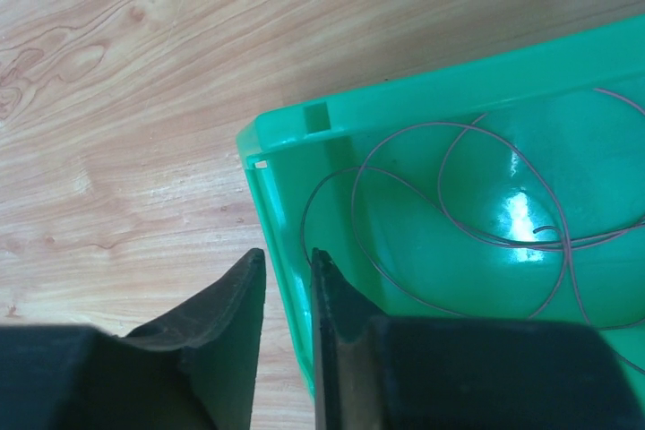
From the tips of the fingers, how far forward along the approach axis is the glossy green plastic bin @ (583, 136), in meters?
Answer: About 0.028 meters
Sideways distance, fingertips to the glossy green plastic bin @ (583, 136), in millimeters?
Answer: Right: 109 millimeters
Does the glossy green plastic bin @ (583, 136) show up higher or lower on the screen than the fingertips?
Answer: Higher
